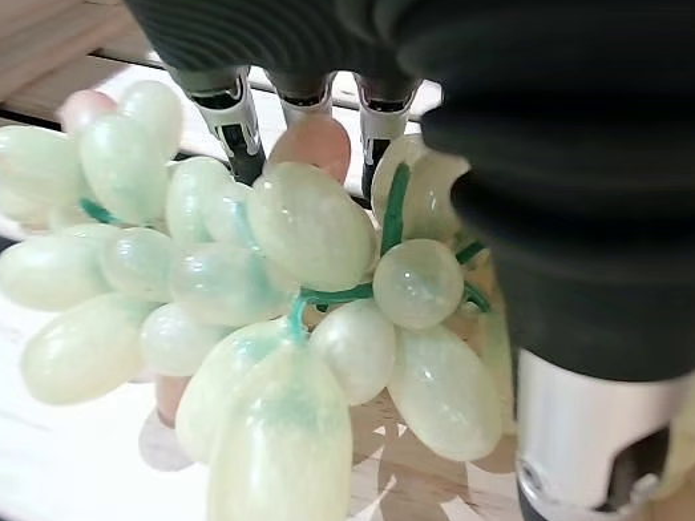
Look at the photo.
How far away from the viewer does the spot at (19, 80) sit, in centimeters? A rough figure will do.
approximately 24 cm
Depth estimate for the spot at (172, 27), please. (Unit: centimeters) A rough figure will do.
approximately 8 cm
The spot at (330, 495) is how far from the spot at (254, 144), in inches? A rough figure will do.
approximately 4 in
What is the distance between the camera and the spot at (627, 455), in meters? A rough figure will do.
approximately 0.06 m
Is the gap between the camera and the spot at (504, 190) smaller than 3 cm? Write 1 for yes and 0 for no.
0
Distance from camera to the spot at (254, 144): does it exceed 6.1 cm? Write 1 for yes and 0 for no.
1
